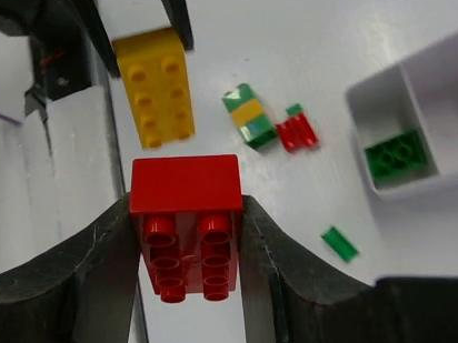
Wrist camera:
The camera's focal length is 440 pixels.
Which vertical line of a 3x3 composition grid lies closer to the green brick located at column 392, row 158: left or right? right
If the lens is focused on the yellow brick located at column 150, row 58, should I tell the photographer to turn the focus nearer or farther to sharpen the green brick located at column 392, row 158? farther
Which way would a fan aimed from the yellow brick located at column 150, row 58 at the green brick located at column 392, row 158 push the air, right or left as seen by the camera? right
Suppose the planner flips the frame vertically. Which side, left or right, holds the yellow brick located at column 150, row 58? left
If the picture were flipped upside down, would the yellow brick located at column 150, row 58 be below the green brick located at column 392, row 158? yes
